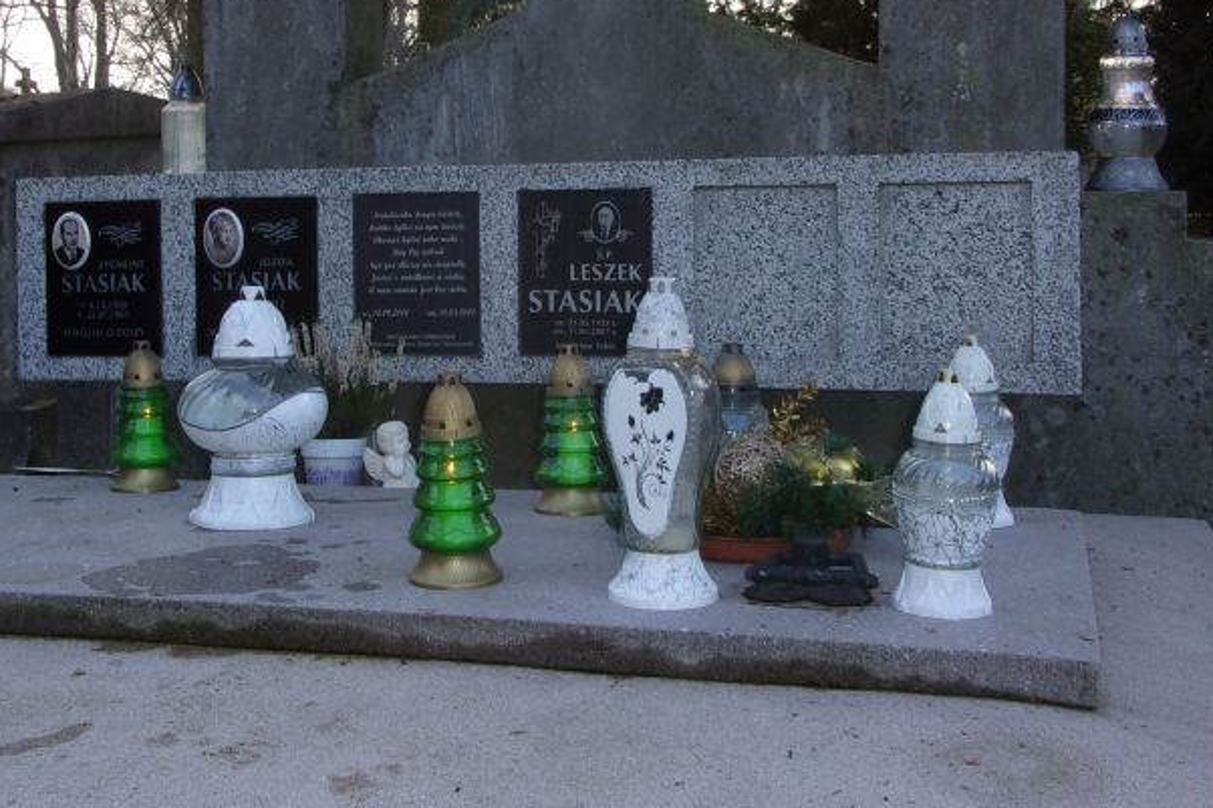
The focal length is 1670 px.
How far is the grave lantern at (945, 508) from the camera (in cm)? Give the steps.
Opposite edges: (947, 367), (945, 621)
Actual size ≈ 30.5 cm
Size in pixels = √((947 - 945)² + (621 - 367)²) = 254 px
Distance from the camera = focal length · actual size / size in pixels = 1670 · 30.5 / 254 = 200.5 cm
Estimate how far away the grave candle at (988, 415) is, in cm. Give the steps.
Opposite edges: (963, 337), (1014, 522)
Actual size ≈ 30.0 cm
Size in pixels = √((1014 - 963)² + (522 - 337)²) = 192 px
Distance from the camera = focal length · actual size / size in pixels = 1670 · 30.0 / 192 = 260.9 cm
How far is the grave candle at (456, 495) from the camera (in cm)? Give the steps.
Opposite edges: (456, 375), (454, 590)
Actual size ≈ 28.7 cm
Size in pixels = √((456 - 454)² + (590 - 375)²) = 215 px
Distance from the camera = focal length · actual size / size in pixels = 1670 · 28.7 / 215 = 222.9 cm
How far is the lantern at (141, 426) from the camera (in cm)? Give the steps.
Opposite edges: (145, 341), (145, 493)
Actual size ≈ 26.5 cm
Size in pixels = 493 - 341 = 152 px
Distance from the camera = focal length · actual size / size in pixels = 1670 · 26.5 / 152 = 291.2 cm
